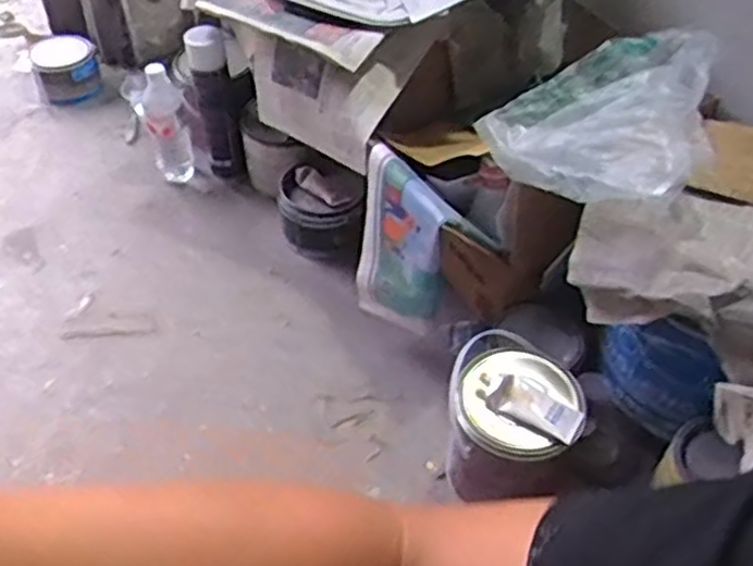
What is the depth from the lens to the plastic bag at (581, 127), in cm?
95.0
